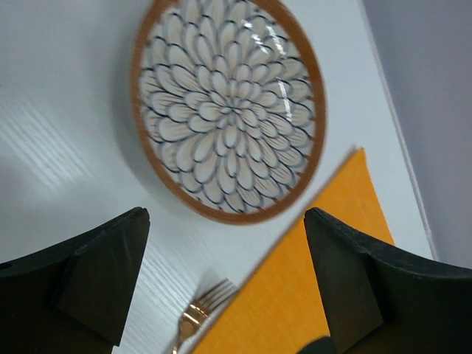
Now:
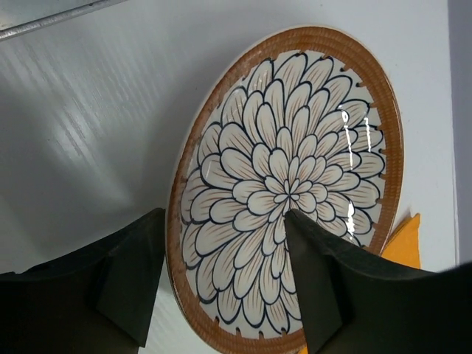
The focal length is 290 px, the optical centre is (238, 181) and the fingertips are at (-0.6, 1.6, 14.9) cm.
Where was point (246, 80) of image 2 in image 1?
[179, 10]
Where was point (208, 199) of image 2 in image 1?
[163, 100]
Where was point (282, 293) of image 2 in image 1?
[239, 188]
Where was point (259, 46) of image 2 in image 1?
out of view
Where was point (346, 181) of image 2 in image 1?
[282, 105]
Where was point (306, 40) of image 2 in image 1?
out of view
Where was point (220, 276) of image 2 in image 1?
[182, 162]
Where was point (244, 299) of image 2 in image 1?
[206, 184]
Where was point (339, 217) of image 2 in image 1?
[282, 135]
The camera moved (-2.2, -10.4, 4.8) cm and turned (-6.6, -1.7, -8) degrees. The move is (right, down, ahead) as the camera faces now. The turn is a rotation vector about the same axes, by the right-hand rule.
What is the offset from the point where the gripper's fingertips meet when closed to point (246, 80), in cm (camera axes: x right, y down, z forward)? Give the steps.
Match in image 1: (179, 10)
Lens distortion: small
Without the rotation = (179, 10) rotated by (6.6, 1.7, 8) degrees = (212, -44)
Parallax in y = -44 - 80 = -124 px
Pixels from centre = -44 - 181 = -225 px
Depth = (focal length * move down - pixels from centre * move ahead) / parallax = (290 * (-10.4) - (-225) * 4.8) / (-124) = (-3016 - (-1080)) / (-124) = -1936 / (-124) = 15.6 cm
Right of the camera = (x - centre x) * depth / focal length = (246 - 238) * 15.6 / 290 = 0.4 cm
Down from the camera = (y - centre y) * depth / focal length = (80 - 181) * 15.6 / 290 = -5.4 cm
Offset = (right, down, depth) - fingertips = (0.4, -5.4, 15.6) - (-0.6, 1.6, 14.9) = (1.0, -7.0, 0.7) cm
Is that point where the fingertips would close? no
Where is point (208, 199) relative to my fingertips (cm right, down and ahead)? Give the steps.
Match in image 1: (163, 100)
Lens distortion: small
Without the rotation = (163, 100) rotated by (6.6, 1.7, 8) degrees = (184, 54)
Parallax in y = 54 - 199 = -145 px
Pixels from centre = 54 - 181 = -127 px
Depth = (focal length * move down - pixels from centre * move ahead) / parallax = (290 * (-10.4) - (-127) * 4.8) / (-145) = (-3016 - (-609.6)) / (-145) = -2406.4 / (-145) = 16.6 cm
Right of the camera = (x - centre x) * depth / focal length = (208 - 238) * 16.6 / 290 = -1.7 cm
Down from the camera = (y - centre y) * depth / focal length = (199 - 181) * 16.6 / 290 = 1.0 cm
Offset = (right, down, depth) - fingertips = (-1.7, 1.0, 16.6) - (-0.6, 1.6, 14.9) = (-1.1, -0.6, 1.7) cm
Is that point where the fingertips would close? maybe
